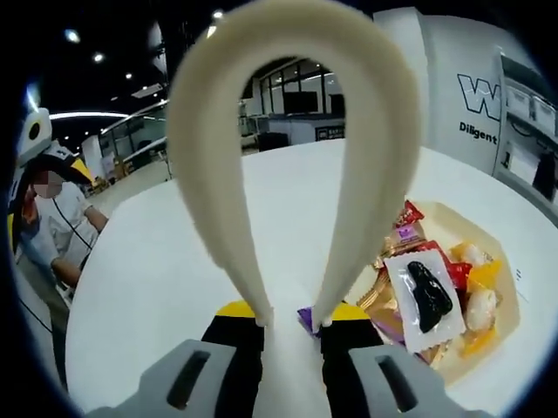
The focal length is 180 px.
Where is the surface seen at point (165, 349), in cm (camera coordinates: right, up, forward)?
(-10.4, -11.1, 9.7)

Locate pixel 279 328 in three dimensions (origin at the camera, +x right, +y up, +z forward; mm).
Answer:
(-7, -85, 122)

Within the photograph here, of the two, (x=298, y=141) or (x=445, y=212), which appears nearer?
(x=445, y=212)

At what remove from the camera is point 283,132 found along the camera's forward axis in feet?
7.793

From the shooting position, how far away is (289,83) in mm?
3852

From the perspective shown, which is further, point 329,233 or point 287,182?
point 287,182

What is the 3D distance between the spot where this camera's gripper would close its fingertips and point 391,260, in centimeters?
7.5

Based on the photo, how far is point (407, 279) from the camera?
112mm

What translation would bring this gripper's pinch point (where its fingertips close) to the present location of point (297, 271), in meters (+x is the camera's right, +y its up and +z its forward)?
(-0.003, 0.004, 0.042)

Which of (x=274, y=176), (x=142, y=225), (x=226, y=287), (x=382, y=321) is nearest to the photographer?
(x=382, y=321)

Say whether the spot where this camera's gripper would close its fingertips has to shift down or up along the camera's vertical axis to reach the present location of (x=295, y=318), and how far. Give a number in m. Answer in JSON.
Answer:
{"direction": "down", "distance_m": 0.023}

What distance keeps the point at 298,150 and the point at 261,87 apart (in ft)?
17.633

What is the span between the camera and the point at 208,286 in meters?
0.158

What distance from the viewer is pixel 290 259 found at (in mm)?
183

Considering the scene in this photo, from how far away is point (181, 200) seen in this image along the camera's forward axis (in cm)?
33.5

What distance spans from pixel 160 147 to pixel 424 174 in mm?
881

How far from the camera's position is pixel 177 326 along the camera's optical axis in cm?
11.8

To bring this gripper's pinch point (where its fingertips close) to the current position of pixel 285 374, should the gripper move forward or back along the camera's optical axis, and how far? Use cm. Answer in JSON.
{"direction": "back", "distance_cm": 3.7}

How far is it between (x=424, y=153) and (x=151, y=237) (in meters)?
0.837

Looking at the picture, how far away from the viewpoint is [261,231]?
228mm

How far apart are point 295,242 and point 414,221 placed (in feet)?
0.460

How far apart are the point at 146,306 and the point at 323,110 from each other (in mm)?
4205

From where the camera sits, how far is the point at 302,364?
0.096 m

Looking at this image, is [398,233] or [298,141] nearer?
[398,233]

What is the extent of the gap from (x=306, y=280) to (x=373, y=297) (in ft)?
0.210

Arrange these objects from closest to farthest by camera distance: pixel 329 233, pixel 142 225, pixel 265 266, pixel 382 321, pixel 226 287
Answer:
1. pixel 382 321
2. pixel 226 287
3. pixel 265 266
4. pixel 329 233
5. pixel 142 225

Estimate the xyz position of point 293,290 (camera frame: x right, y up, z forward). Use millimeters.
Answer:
(4, -64, 152)
